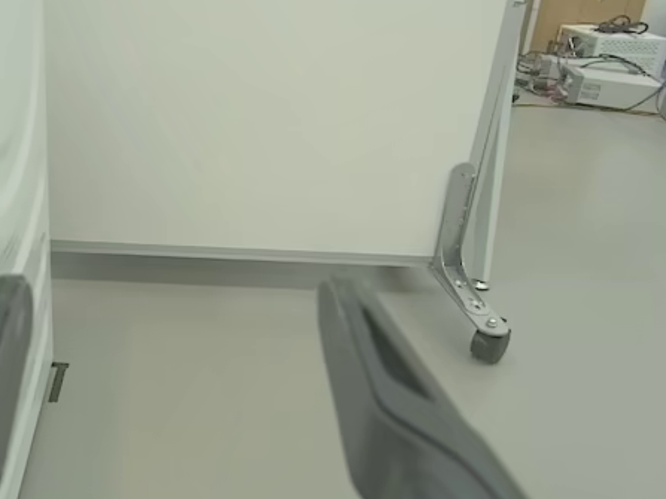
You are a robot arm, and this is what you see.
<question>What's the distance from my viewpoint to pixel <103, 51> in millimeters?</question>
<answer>The distance from the camera to pixel <103, 51> is 979 mm.</answer>
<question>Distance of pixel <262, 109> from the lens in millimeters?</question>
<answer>The camera depth at pixel <262, 109> is 1061 mm.</answer>
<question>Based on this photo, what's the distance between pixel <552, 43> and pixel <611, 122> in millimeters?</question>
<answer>Pixel <552, 43> and pixel <611, 122> are 1379 mm apart.</answer>
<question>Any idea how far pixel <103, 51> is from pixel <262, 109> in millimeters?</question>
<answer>Pixel <103, 51> and pixel <262, 109> are 239 mm apart.</answer>
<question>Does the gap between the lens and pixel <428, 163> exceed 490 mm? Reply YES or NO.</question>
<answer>YES</answer>
